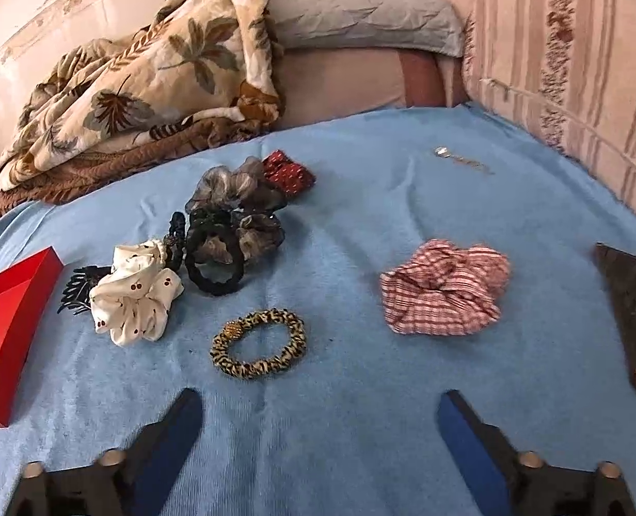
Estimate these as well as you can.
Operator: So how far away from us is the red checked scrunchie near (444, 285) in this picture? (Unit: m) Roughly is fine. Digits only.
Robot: 0.19
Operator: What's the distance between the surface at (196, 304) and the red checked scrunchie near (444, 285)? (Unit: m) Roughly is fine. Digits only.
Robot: 0.19
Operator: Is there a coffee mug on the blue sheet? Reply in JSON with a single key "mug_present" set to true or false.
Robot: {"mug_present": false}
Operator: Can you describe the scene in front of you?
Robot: I see a blue sheet with several hair ties and scrunchies scattered on it, including white, black, grey, leopard-print and checked ones. A red object sits at the left edge, and a small shiny item lies toward the back right. Behind them are a patterned blanket with leaf designs and some cushions.
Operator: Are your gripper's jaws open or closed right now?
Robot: Open
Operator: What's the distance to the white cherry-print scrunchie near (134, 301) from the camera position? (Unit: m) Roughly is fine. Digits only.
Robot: 0.20
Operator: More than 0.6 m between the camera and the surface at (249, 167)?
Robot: no
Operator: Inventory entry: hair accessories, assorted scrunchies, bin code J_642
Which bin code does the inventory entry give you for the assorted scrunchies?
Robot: J_642
